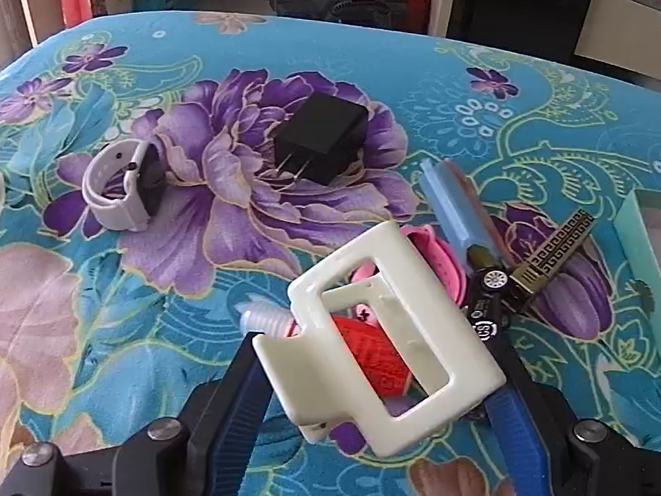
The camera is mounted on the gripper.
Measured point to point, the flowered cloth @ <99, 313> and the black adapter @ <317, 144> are 149 mm apart.
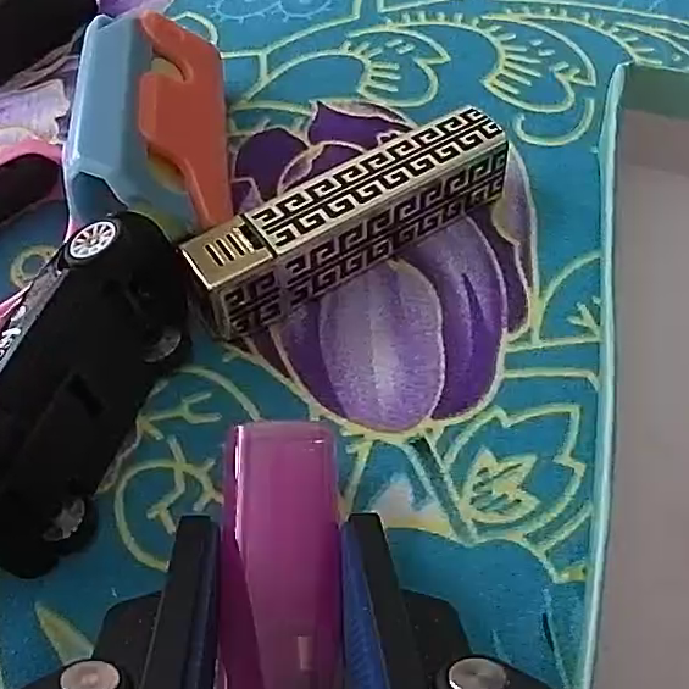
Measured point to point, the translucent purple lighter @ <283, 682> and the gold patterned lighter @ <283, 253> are 82 mm apart.
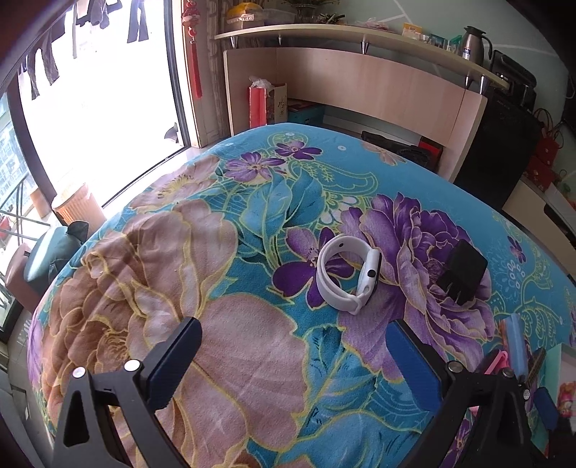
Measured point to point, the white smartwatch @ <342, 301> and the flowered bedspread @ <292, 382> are 64 mm apart.
